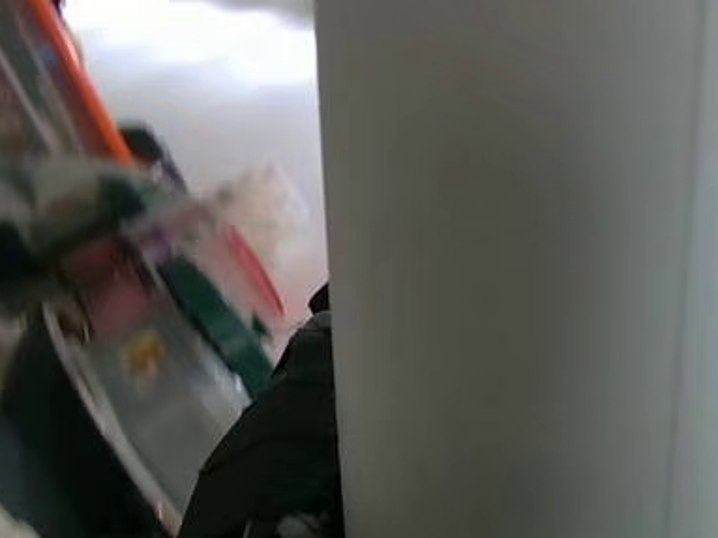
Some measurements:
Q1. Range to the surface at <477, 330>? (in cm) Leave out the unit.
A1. 5.5

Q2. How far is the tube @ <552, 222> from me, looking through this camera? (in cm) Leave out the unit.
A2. 5.6

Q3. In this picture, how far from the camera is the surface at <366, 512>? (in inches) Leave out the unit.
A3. 2.4

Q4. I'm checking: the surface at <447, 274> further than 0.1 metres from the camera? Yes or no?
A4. no

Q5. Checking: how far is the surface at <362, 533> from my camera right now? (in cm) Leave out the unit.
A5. 6.1

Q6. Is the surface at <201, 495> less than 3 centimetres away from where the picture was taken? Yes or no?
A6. no

